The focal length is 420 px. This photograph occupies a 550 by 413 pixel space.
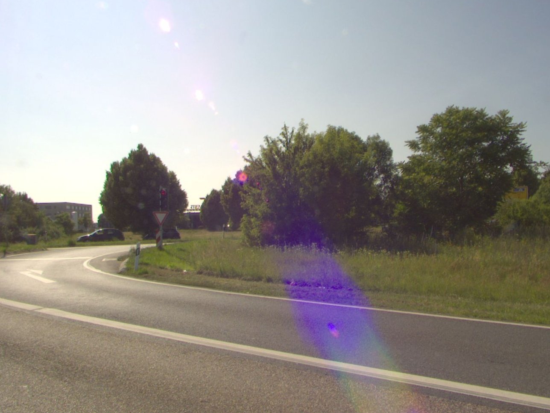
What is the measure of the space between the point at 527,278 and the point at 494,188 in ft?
67.4

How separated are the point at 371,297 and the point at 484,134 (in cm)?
2360

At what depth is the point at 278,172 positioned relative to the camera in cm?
2413

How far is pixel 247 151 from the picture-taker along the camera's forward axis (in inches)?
996

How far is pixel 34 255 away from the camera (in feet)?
69.4

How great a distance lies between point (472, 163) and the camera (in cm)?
2817

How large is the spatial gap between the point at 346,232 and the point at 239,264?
950cm

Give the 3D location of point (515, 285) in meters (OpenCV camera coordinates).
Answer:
(5.65, 1.78, 9.71)

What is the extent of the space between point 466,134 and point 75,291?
28.5 m

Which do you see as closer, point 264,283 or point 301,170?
point 264,283

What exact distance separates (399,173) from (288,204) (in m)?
12.9

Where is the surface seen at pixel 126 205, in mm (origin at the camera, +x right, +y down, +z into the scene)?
(-16321, -52, 46312)

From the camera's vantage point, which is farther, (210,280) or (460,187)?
(460,187)

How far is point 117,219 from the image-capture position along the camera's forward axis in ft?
154

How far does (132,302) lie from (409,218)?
22435mm

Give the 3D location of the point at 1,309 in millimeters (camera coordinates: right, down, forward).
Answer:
(-5079, 1844, 7797)

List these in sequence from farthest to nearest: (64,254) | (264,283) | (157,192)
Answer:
(157,192) > (64,254) > (264,283)

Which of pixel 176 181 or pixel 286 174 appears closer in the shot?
pixel 286 174

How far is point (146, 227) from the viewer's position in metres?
49.0

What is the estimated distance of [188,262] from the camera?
1808cm

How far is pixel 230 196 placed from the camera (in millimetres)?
52480

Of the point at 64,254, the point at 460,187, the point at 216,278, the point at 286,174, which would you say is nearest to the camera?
the point at 216,278

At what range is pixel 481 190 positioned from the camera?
2852 centimetres
